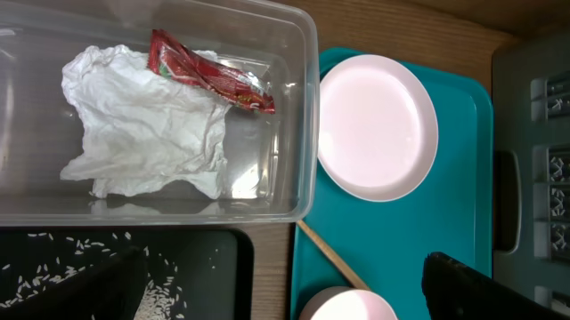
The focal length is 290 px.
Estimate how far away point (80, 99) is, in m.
0.26
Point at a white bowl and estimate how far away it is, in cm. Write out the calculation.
Position in the image: (345, 301)
Endpoints: (307, 303), (387, 303)
Span in the image = 387 - 307 = 80 px
Actual span: about 8.9 cm
Distance = focal length * actual span / span in the image = 290 * 8.9 / 80 = 32.3 cm
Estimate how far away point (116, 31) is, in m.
0.29
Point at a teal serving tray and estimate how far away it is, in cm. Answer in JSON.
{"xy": [385, 235], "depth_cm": 37.8}
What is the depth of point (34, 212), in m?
0.26
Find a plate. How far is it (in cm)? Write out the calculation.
Position in the image: (378, 137)
Endpoints: (375, 201), (381, 57)
Span in the image = sqrt((381 - 375)^2 + (201 - 57)^2) = 144 px
Actual span: about 18.5 cm
Distance = focal length * actual span / span in the image = 290 * 18.5 / 144 = 37.3 cm
